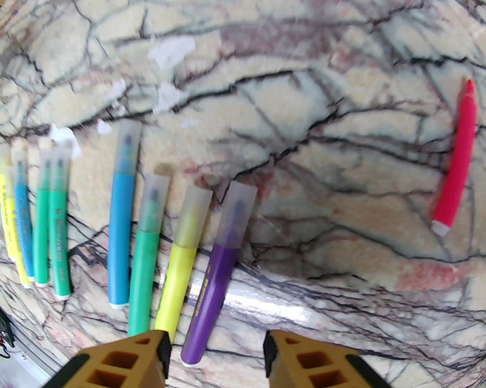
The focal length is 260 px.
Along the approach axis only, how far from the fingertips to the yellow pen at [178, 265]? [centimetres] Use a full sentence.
Measured along the approach axis, the fingertips are short of the yellow pen at [178, 265] by 5.4 centimetres.

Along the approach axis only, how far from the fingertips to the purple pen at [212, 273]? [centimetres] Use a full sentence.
Measured along the approach axis, the fingertips are short of the purple pen at [212, 273] by 4.8 centimetres.

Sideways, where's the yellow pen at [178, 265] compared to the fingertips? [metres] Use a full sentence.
The off-center distance of the yellow pen at [178, 265] from the gripper centerline is 0.026 metres to the left.

